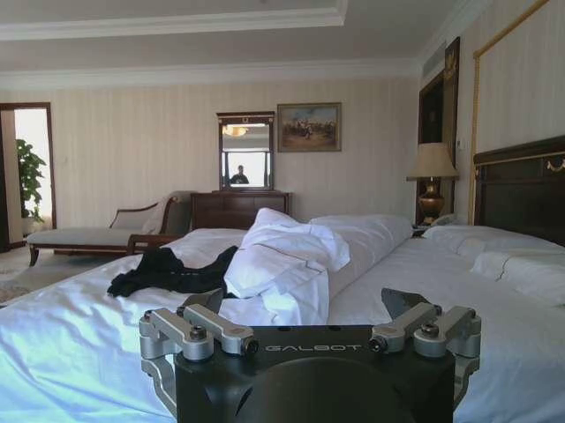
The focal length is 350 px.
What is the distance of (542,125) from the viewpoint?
1.882m

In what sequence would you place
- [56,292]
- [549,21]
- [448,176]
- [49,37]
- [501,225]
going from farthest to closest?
[49,37] > [448,176] > [501,225] > [549,21] > [56,292]

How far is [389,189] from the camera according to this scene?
168.46 inches

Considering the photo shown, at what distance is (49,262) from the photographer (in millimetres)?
4248

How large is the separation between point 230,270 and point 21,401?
1.888 feet

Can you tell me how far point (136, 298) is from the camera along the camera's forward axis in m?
0.982

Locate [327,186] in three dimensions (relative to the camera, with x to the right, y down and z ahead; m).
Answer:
(0.557, -0.371, 4.349)

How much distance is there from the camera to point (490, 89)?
246.0cm

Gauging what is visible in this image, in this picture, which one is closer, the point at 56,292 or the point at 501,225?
the point at 56,292

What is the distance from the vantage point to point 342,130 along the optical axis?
14.029 ft

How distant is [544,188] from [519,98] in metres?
0.649

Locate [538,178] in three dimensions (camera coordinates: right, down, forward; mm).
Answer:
(1375, -202, 1851)

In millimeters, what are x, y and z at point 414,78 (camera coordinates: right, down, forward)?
(1572, -1649, 4142)

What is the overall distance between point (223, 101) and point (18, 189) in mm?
3348

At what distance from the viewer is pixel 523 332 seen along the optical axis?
2.896 feet

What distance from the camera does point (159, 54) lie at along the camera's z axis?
3.956 metres

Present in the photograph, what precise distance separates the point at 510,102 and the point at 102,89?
4.541 metres

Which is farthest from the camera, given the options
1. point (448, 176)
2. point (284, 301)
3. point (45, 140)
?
point (45, 140)

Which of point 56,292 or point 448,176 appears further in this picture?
point 448,176

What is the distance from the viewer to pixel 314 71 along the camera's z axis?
424.2cm

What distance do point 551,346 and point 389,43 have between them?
3646 millimetres

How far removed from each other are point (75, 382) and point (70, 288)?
0.376m

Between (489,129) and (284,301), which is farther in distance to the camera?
(489,129)
